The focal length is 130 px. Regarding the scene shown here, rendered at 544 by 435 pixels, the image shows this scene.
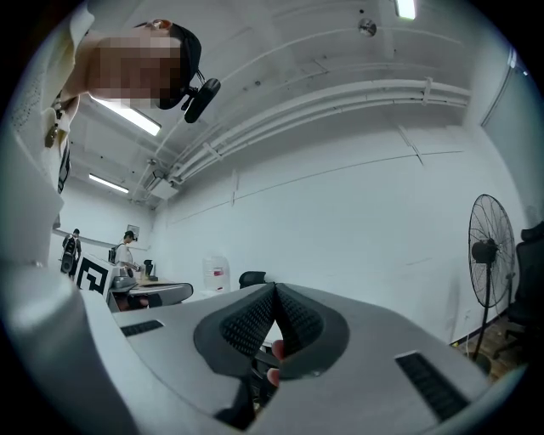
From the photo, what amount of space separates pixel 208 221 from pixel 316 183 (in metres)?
2.043

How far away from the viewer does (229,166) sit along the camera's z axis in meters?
2.659

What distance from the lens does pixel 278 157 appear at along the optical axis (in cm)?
209.6

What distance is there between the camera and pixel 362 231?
117.5cm

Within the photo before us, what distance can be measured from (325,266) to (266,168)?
5.668 feet

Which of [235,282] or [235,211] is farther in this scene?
[235,211]

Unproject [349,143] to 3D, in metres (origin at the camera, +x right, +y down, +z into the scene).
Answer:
(1.133, -1.064, 1.586)

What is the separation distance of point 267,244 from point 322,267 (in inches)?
28.53

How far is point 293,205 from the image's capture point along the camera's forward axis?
5.399 ft

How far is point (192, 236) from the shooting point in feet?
8.188

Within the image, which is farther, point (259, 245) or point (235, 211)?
point (235, 211)

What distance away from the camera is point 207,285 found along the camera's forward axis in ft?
5.224

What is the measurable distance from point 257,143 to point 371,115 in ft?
7.412

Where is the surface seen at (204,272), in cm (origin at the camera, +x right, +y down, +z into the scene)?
(-99.2, 82.8, 167.4)

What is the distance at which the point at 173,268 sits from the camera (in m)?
2.554

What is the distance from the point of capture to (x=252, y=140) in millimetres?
1867

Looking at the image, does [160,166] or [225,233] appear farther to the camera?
[160,166]

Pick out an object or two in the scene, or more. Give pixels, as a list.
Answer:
- fan (493, 255)
